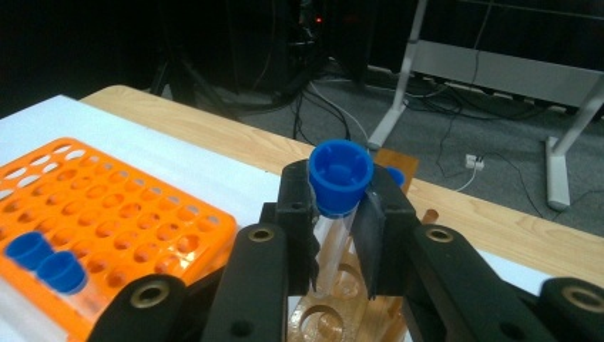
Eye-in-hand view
Who's closer to the camera, point (385, 53) or point (336, 124)?
Answer: Point (336, 124)
Quick one: depth of point (539, 76), in meters?
Answer: 1.29 metres
Compute the depth of point (415, 238) in camera coordinates. (Unit: meters)
Answer: 0.07 metres
How far back from the lens is point (496, 47), in meters?
Answer: 1.57 metres
Of point (366, 235) and point (184, 123), which sits deeper in the scene?
Answer: Point (184, 123)
